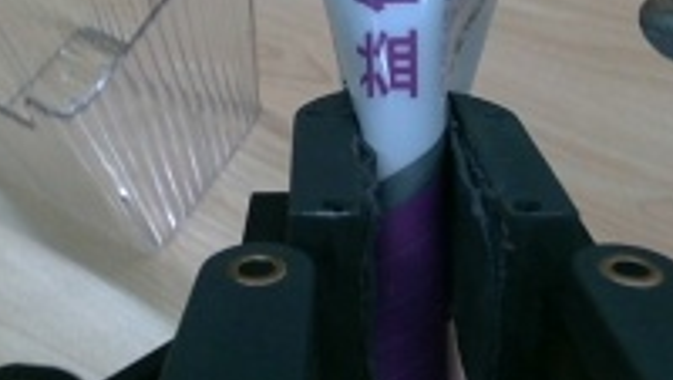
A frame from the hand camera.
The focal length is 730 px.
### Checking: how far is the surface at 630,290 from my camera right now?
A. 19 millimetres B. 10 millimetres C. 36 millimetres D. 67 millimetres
D. 67 millimetres

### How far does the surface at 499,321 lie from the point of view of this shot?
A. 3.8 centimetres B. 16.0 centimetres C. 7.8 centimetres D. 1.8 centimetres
C. 7.8 centimetres

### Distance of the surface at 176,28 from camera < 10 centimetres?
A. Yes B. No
B. No

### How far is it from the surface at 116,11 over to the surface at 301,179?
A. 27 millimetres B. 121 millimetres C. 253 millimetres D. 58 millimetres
C. 253 millimetres

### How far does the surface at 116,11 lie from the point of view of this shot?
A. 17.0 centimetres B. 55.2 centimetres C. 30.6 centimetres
C. 30.6 centimetres

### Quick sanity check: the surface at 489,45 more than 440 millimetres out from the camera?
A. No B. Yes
A. No

